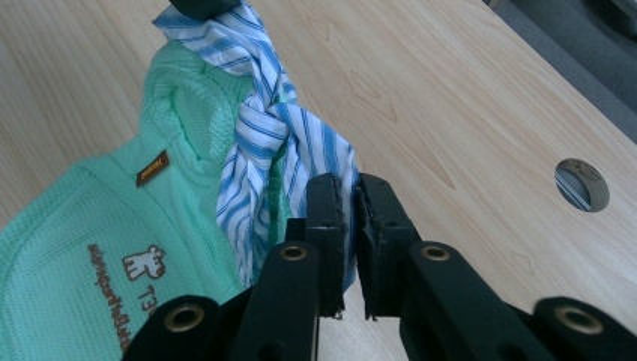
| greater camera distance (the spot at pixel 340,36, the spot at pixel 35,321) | the spot at pixel 340,36 |
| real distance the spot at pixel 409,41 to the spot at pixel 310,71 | 10.5 centimeters |
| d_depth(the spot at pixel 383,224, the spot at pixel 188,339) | 2.4 centimeters |
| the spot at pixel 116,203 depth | 21.1 centimeters |
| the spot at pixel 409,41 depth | 30.7 centimeters |
